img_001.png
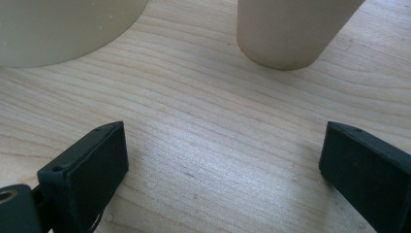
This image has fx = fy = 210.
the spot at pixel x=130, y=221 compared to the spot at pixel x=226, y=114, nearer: The spot at pixel x=130, y=221
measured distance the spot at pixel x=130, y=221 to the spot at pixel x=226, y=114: 7 centimeters
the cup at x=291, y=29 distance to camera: 10 centimeters
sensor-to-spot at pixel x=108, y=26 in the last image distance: 13 centimeters
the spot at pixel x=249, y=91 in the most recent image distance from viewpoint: 12 centimeters
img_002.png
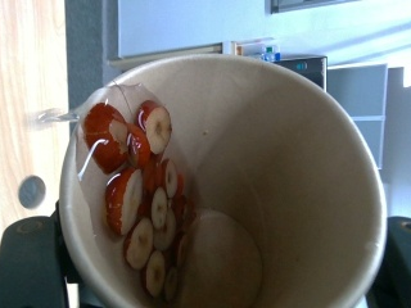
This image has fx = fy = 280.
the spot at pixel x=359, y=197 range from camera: 7 centimeters
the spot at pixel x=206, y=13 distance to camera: 142 centimeters
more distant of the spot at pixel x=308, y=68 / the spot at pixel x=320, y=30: The spot at pixel x=308, y=68
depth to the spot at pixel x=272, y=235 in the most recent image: 12 centimeters
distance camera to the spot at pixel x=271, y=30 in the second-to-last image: 10 centimeters
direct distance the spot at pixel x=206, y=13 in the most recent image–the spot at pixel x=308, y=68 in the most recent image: 68 centimeters
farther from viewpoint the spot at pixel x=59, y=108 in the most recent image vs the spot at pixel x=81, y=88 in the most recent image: The spot at pixel x=81, y=88 in the most recent image
